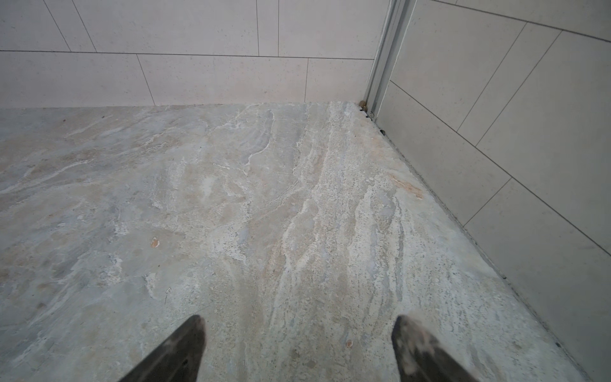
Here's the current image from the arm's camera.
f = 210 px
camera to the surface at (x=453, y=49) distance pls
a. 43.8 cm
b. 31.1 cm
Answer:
b
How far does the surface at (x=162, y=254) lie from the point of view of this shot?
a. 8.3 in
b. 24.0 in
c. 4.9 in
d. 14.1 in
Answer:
a
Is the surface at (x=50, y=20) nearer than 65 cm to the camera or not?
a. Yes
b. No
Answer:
a
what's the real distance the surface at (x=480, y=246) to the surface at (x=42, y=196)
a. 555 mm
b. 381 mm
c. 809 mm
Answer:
a
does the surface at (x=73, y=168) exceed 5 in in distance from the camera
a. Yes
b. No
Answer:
a
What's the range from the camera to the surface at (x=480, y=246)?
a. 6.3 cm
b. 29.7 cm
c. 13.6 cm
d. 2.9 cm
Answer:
b
